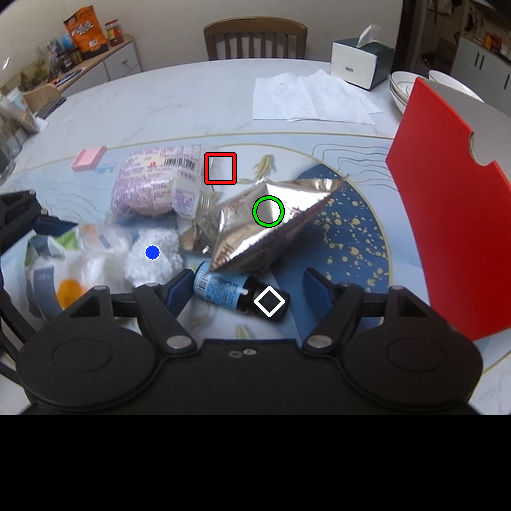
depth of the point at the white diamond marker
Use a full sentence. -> From the viewpoint of this photo, the point at the white diamond marker is 5 inches away.
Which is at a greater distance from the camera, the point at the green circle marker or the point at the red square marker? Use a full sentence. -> Comparing the point at the red square marker and the point at the green circle marker, the more distant object is the point at the red square marker.
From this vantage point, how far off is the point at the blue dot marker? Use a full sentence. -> The point at the blue dot marker lies at roughly 6 inches from the camera.
